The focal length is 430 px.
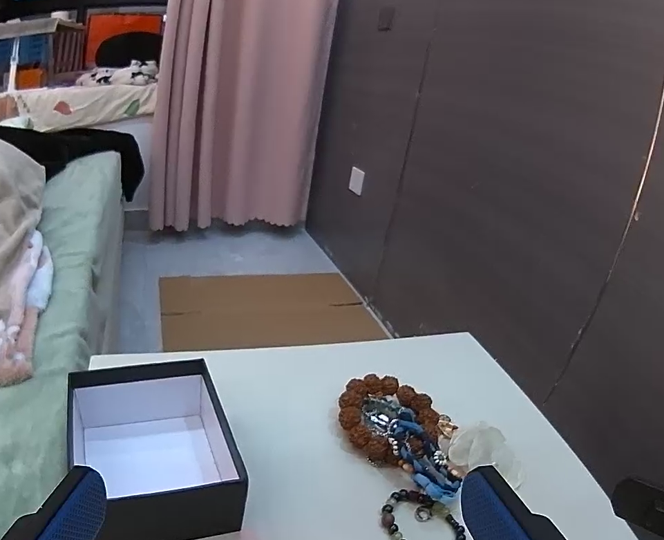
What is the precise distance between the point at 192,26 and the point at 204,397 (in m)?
1.502

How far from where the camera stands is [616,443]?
597mm

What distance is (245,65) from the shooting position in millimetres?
1508

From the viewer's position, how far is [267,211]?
72.74 inches

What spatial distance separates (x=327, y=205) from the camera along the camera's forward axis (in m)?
1.794

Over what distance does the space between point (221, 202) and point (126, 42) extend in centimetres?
88.0

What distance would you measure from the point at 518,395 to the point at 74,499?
450mm

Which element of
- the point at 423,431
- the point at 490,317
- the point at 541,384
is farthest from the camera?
the point at 490,317

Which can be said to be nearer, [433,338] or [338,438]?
[338,438]

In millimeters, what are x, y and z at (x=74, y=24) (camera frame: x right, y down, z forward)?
(-1158, -1261, 1529)

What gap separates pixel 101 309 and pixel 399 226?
924 millimetres

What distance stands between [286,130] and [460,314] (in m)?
1.062

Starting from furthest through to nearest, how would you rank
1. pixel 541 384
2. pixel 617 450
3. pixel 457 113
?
pixel 457 113
pixel 541 384
pixel 617 450

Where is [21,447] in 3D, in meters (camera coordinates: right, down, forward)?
(-0.242, 0.130, 0.246)

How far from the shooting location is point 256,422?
0.331 m

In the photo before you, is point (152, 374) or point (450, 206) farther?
point (450, 206)

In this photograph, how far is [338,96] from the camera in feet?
5.472

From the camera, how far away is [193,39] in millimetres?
1357

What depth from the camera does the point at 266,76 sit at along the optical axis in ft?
5.181

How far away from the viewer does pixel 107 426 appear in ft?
0.928

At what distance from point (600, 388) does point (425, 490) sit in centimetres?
57.5

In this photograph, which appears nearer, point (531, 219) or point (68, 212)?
point (68, 212)

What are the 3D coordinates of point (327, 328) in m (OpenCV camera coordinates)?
(-0.014, 0.179, 1.305)
